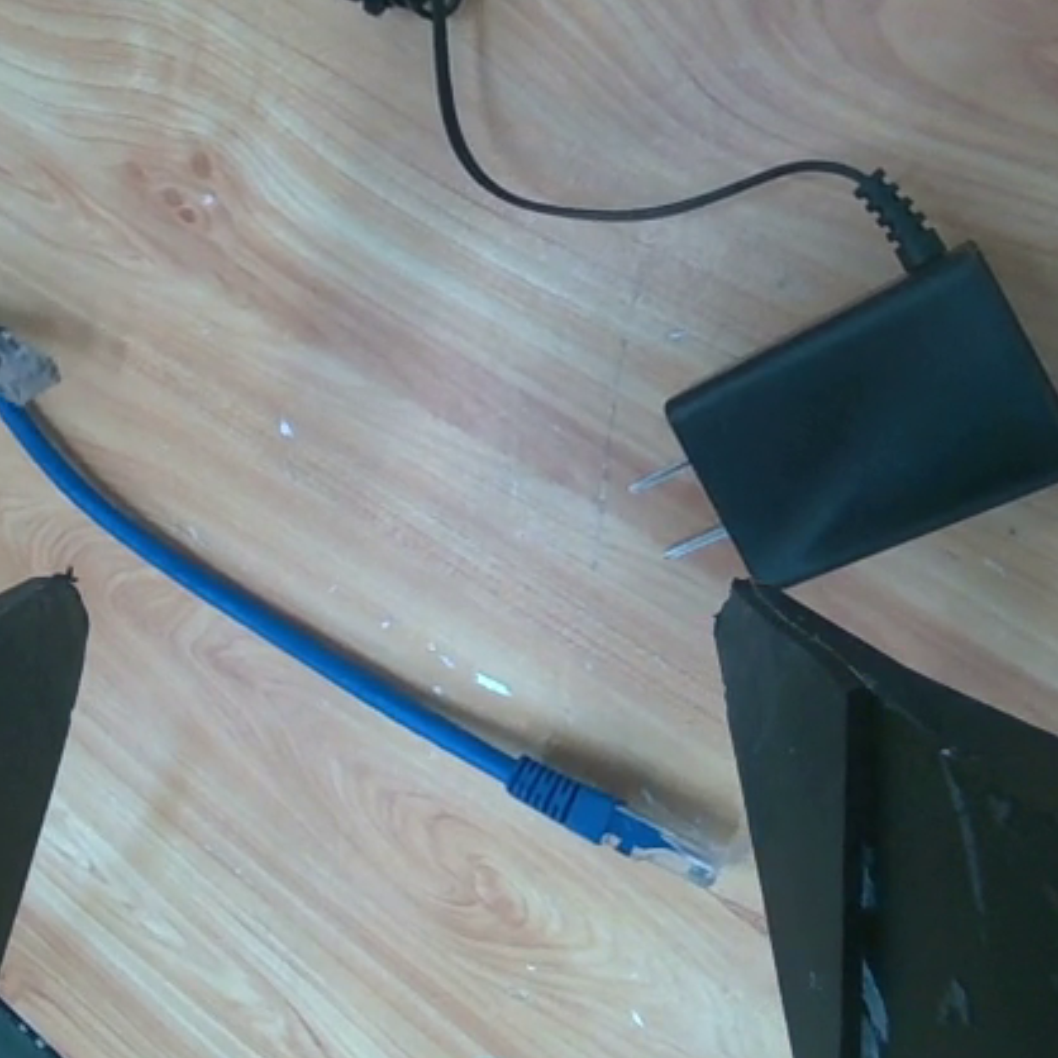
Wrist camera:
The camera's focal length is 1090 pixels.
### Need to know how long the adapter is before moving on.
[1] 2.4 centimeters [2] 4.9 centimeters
2

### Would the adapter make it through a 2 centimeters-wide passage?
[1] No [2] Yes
1

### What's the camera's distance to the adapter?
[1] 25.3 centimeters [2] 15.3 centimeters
2

